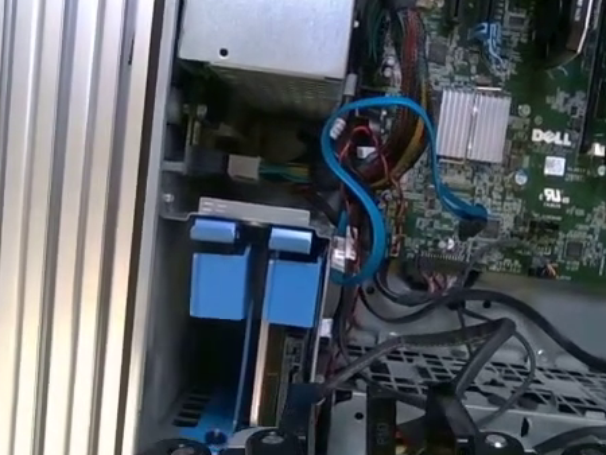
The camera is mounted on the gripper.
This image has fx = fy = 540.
- does the surface at (366,132) sit further than 100 mm away from the lens
- yes
- Of the two, the surface at (78,236) and the surface at (384,446), which one is farther back?
- the surface at (78,236)
- For this image, determine the depth of the surface at (544,148).
- ~339 mm
- Checking: how far is the surface at (366,132) from the surface at (544,148)?
- ~127 mm
- Seen from the camera, which is farther off, the surface at (508,49) or the surface at (329,2)?
- the surface at (508,49)
- the depth at the surface at (205,286)?
- ~214 mm
